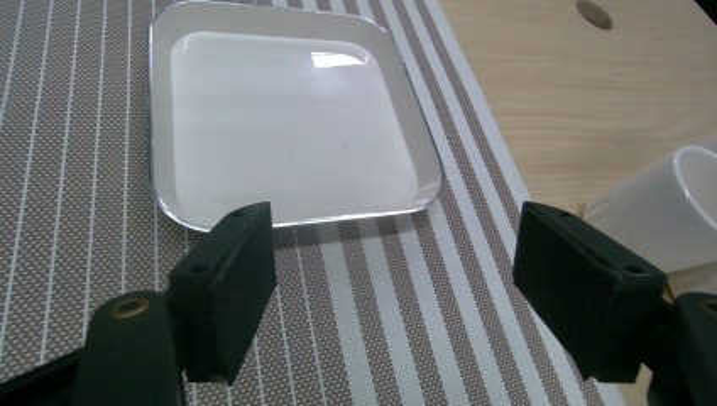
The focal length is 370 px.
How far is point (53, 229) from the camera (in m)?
0.157
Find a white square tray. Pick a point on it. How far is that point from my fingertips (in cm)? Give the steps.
Where the fingertips would meet: at (389, 227), depth ≈ 11.4 cm
White square tray: at (290, 119), depth ≈ 21.8 cm
Forward = object depth - fingertip depth = 21.8 - 11.4 = 10.4 cm
Right of the fingertips ≈ -5.0 cm
Down from the fingertips ≈ -5.7 cm
Total distance = √(forward² + right² + down²) = √(10.4² + (-5.0)² + (-5.7)²) = 12.9 cm
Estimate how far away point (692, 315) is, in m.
0.061
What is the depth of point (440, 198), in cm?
22.6
